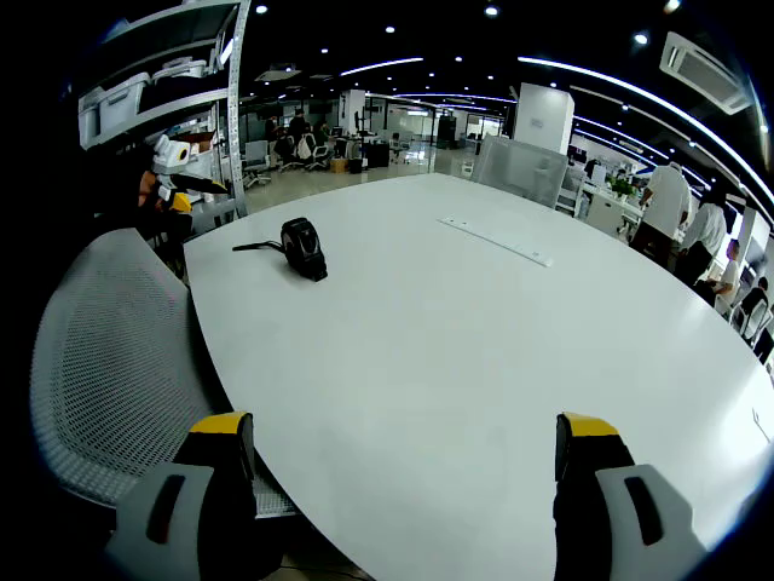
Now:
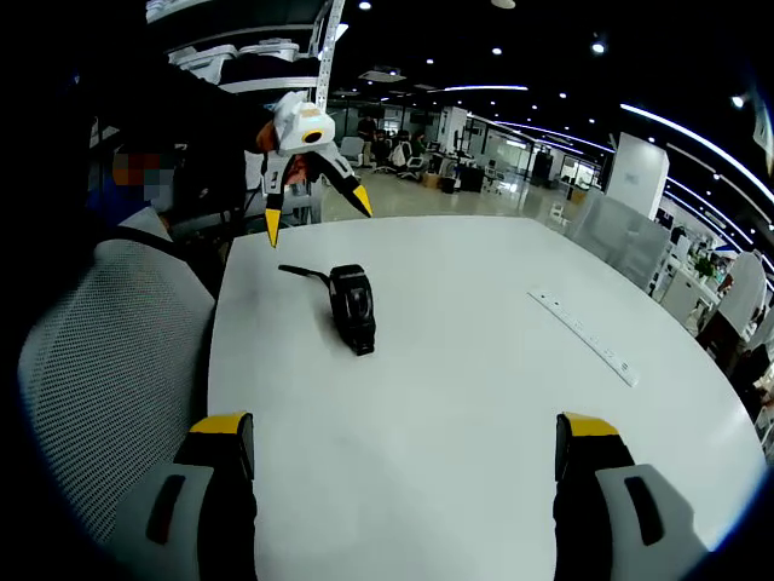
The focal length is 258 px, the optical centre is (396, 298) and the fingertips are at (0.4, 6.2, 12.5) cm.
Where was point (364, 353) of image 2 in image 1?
[320, 278]
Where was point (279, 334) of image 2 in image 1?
[248, 287]
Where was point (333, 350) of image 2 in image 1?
[293, 283]
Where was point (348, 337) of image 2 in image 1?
[305, 270]
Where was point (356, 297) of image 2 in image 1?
[306, 234]
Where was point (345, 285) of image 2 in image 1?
[296, 230]
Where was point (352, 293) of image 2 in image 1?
[303, 232]
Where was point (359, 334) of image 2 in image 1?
[314, 265]
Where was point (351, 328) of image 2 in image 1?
[306, 261]
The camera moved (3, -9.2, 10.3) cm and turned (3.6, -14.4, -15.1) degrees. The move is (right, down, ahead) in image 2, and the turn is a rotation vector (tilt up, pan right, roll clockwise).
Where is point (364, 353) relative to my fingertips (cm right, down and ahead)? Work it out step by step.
Same point in image 1: (320, 278)
Lens distortion: small
With the camera's turn undone = (320, 278) rotated by (-3.6, 14.4, 15.1) degrees = (392, 285)
Parallax in y = 285 - 353 = -68 px
Pixels from centre = 285 - 298 = -13 px
Depth = (focal length * move down - pixels from centre * move ahead) / parallax = (258 * (-9.2) - (-13) * 10.3) / (-68) = (-2373.6 - (-133.9)) / (-68) = -2239.7 / (-68) = 32.9 cm
Right of the camera ~ -4.1 cm
Down from the camera ~ 7.2 cm
From the fingertips = (right, down, depth) - fingertips = (-4.1, 7.2, 32.9) - (0.4, 6.2, 12.5) = (-4.5, 1.0, 20.4) cm
Between the fingers? no
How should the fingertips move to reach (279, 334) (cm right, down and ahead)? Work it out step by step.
Same point in image 1: (248, 287)
Lens distortion: too large to triangulate
Estimated depth ~ 33.2 cm
Right of the camera ~ -16.2 cm
Down from the camera ~ 5.1 cm
From the fingertips = (right, down, depth) - fingertips = (-16.2, 5.1, 33.2) - (0.4, 6.2, 12.5) = (-16.6, -1.1, 20.7) cm
Between the fingers? no
